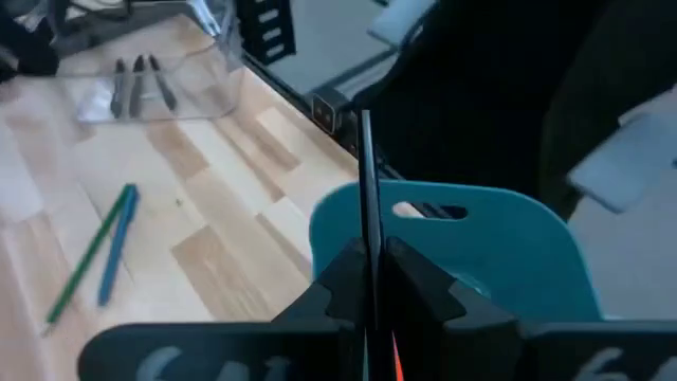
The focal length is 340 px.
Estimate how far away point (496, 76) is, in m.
0.654
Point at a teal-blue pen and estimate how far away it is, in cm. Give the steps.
Position in the image: (132, 192)
Edges: (100, 305), (135, 185)
Apparent span = sqrt((135 - 100)^2 + (305 - 185)^2) = 125 px
Physical span ≈ 14.0 cm
Distance = focal length * physical span / apparent span = 340 * 14.0 / 125 = 38.1 cm
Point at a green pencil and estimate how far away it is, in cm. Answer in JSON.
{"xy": [74, 282], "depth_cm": 34.3}
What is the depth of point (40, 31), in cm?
44.6
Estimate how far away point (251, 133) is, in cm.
46.2
